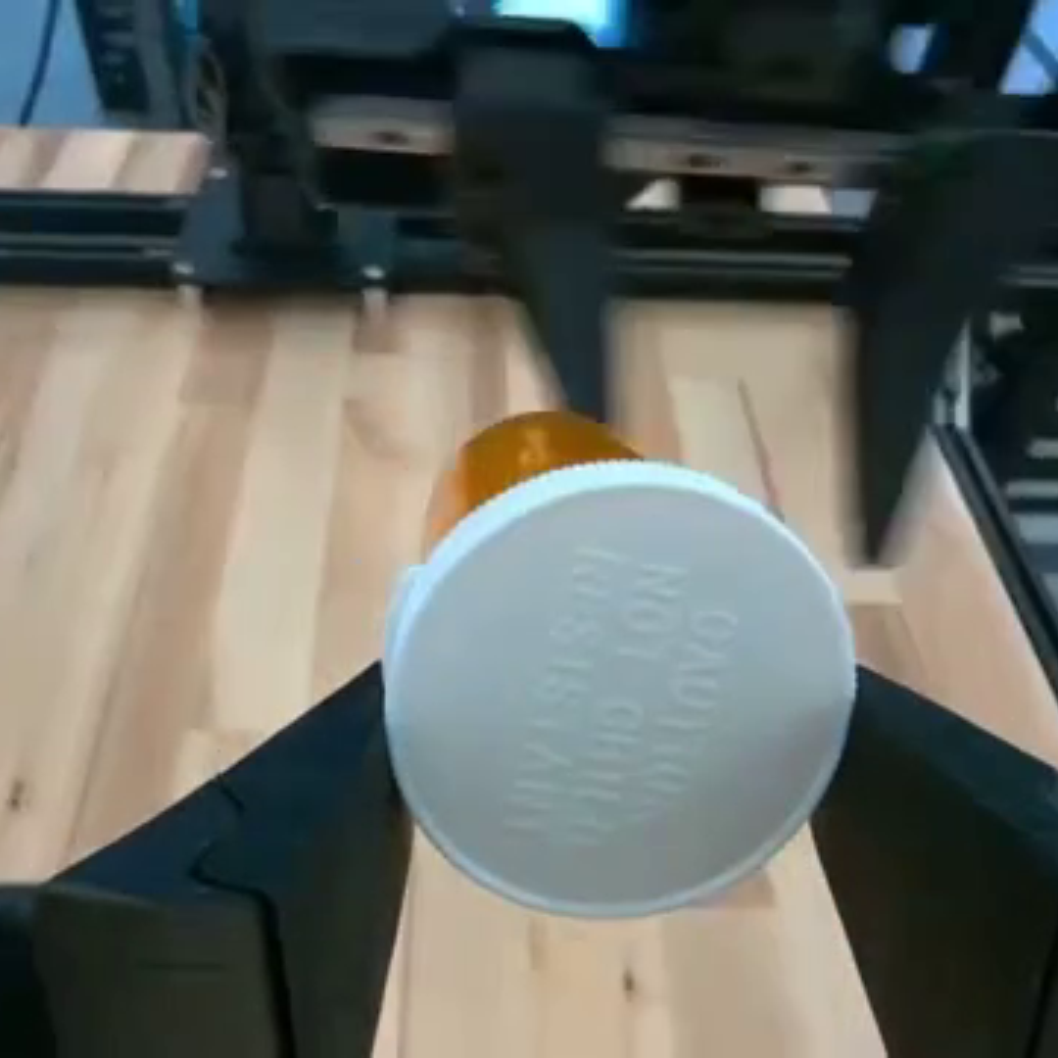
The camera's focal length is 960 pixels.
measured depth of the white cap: 0.089 m
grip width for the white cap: 0.045 m
